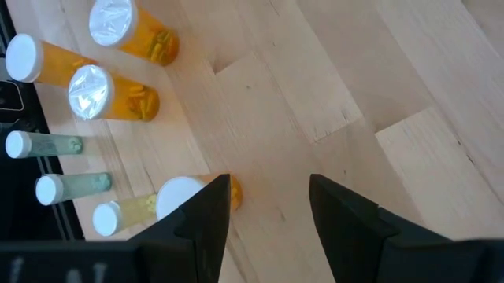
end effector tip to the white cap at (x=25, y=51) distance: 27.2 cm
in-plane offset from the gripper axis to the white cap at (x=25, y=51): left 21.9 cm, up 5.3 cm
